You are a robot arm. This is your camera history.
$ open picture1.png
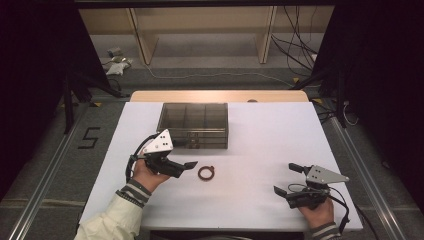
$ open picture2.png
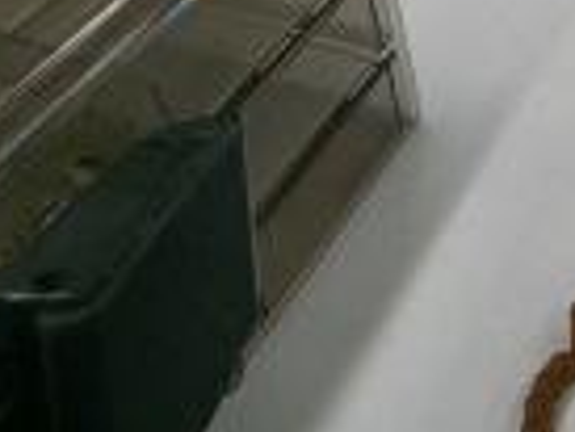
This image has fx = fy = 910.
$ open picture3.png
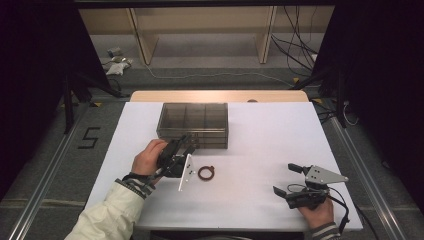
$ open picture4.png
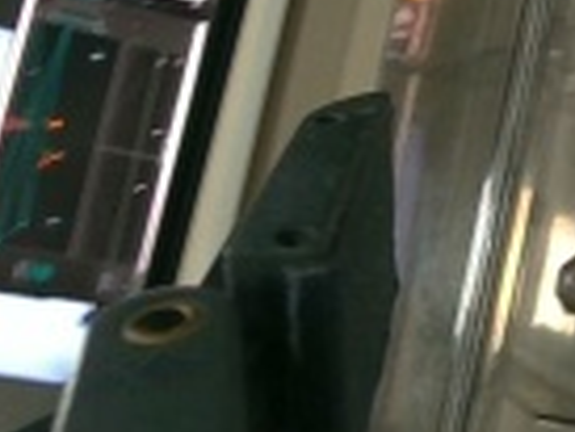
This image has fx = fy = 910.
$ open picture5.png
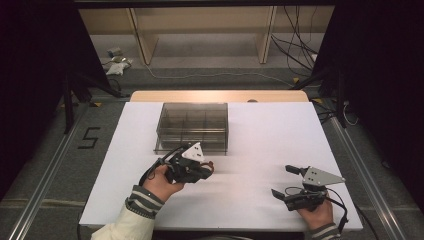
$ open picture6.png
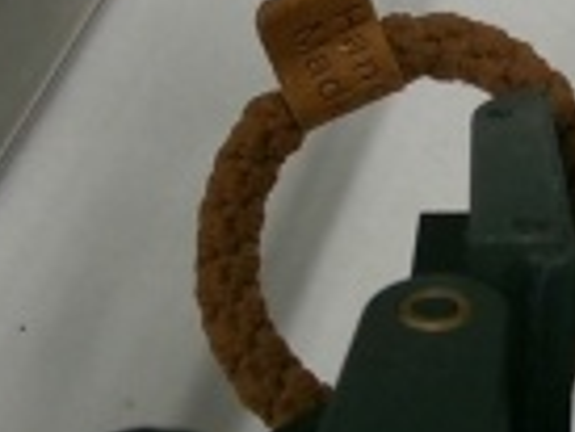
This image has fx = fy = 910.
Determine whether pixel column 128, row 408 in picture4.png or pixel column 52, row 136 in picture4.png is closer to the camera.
pixel column 128, row 408 in picture4.png
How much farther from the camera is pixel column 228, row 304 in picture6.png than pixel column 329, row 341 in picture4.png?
0.023 m
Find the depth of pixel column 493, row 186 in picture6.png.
0.083 m
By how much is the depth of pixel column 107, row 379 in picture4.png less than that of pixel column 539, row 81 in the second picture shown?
0.220 m
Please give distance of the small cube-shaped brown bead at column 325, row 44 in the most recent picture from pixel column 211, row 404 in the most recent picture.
0.110 m
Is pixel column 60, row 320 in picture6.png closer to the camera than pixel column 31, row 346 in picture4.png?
yep
